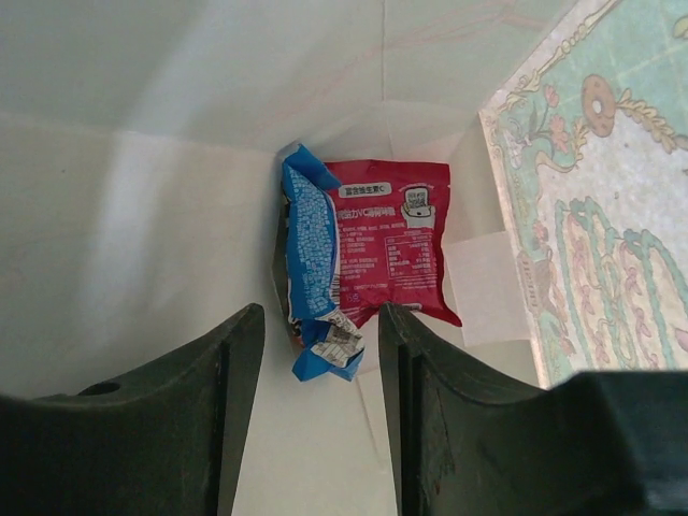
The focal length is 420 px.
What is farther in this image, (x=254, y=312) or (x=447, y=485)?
(x=254, y=312)

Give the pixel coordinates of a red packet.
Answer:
(396, 237)

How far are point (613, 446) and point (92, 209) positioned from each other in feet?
0.539

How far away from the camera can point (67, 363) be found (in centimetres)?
12.7

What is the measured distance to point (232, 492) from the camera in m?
0.102

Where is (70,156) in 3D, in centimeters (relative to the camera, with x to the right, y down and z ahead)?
(-9.6, -3.7, 14.6)

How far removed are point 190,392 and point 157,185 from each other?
12.6cm

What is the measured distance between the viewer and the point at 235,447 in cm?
10.5

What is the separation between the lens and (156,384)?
0.075 metres

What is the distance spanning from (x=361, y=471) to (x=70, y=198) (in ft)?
0.693

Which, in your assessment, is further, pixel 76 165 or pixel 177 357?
pixel 76 165

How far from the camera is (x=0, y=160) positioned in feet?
0.414

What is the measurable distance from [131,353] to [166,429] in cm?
9.8

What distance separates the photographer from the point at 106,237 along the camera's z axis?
15.1cm

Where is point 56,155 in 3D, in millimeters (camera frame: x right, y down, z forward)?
(-98, -36, 142)

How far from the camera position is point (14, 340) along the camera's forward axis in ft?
0.382

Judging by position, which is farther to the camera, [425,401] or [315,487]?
[315,487]

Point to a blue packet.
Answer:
(310, 253)

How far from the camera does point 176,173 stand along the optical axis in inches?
7.16
